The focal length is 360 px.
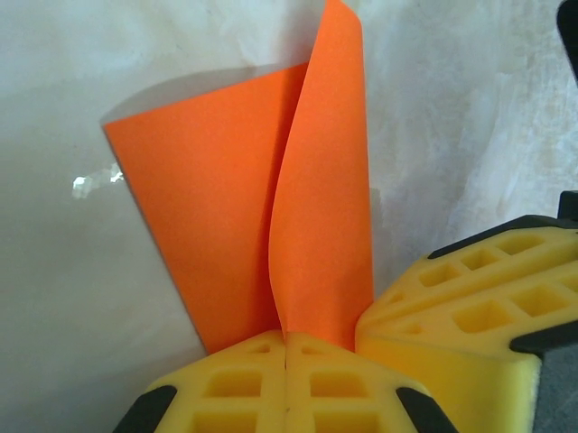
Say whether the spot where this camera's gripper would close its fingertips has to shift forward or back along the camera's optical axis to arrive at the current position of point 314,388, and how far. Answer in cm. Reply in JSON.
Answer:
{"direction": "back", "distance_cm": 2.3}

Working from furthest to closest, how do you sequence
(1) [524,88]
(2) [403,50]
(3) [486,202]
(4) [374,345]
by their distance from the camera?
(1) [524,88], (3) [486,202], (2) [403,50], (4) [374,345]

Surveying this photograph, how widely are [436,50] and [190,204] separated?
11.8 centimetres

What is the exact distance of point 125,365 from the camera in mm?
71

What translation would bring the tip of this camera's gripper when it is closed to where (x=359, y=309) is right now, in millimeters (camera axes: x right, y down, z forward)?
(22, -8, 11)

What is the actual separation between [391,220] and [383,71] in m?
0.050

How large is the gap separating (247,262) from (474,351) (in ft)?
0.165

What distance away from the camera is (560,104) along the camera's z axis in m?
0.250

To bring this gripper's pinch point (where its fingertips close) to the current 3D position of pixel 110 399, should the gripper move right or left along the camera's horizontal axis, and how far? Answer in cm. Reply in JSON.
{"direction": "left", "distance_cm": 3.5}

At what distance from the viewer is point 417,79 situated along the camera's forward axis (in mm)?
130

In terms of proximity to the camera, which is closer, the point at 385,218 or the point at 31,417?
the point at 31,417

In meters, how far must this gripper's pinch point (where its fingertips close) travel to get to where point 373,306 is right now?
0.028

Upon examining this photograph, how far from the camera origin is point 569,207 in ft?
0.347

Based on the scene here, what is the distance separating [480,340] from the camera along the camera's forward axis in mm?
67

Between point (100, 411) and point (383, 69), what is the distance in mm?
121

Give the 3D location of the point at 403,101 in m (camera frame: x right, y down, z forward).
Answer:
(0.042, -0.042, 0.125)

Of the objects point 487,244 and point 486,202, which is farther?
point 486,202

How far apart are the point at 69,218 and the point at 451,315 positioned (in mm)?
80

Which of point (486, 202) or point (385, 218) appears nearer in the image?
point (385, 218)

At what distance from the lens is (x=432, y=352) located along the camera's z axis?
0.072 meters

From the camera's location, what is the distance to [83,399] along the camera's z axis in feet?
0.219

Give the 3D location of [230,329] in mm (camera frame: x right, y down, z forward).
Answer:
(-13, 26, 85)

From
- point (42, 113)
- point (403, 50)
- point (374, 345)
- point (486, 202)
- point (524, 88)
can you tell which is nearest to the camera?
point (42, 113)

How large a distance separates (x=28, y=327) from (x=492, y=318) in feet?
0.292

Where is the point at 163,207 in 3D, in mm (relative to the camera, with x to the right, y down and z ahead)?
(-24, -3, 72)

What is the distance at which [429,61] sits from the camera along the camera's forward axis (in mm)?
134

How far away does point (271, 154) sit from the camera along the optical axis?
0.088 metres
